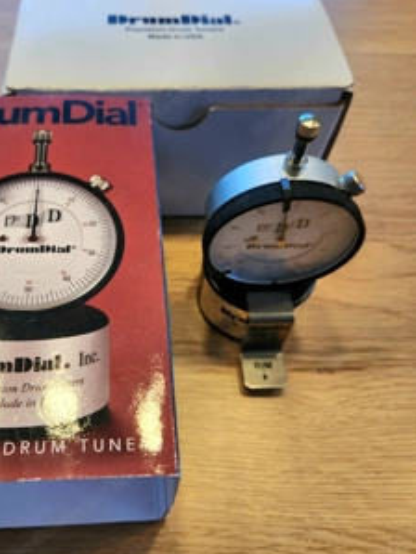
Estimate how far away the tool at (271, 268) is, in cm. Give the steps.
Edge pixels: (311, 113), (247, 389)
Actual size across the line of sight ≈ 10.6 cm
Size in the image = √((311 − 247)² + (389 − 113)²) = 283 px
Focal length ≈ 490 px
Distance from the camera = focal length × actual size / size in the image = 490 × 10.6 / 283 = 18.4 cm
